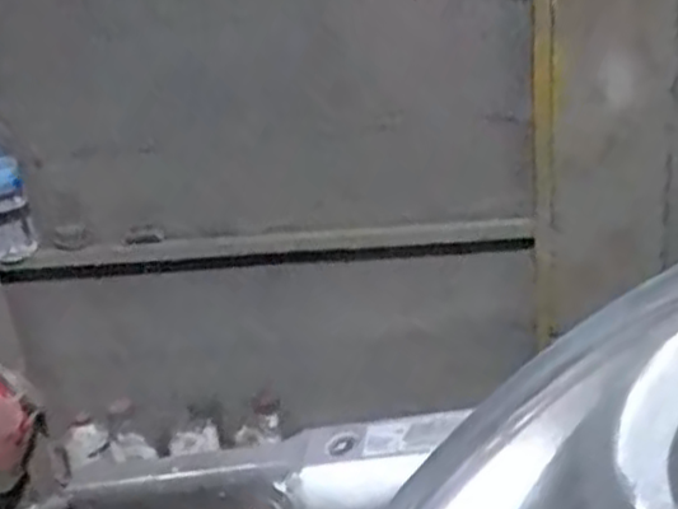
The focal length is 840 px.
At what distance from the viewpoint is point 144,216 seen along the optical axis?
4.416 feet

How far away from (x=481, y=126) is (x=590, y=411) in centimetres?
97.1

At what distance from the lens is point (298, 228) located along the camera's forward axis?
1329 mm

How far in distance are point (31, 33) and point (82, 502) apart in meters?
0.88

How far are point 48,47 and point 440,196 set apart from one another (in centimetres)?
63.8

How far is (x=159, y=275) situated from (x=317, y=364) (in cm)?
29.7

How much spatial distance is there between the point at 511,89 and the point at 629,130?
7.24 inches

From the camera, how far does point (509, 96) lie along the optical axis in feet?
4.15

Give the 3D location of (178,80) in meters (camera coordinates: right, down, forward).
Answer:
(-0.239, -0.259, 1.255)

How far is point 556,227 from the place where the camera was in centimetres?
128.5

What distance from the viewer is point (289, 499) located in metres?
0.54

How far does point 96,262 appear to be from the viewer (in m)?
1.37

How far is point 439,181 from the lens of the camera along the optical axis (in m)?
1.31

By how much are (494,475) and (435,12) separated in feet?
3.20

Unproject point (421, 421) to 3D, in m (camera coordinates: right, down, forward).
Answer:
(0.055, 0.110, 0.559)

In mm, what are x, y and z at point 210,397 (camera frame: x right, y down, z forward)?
(-218, 242, 1436)

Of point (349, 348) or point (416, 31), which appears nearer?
point (416, 31)

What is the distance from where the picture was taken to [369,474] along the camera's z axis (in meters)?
0.54

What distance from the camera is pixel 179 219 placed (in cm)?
134.3
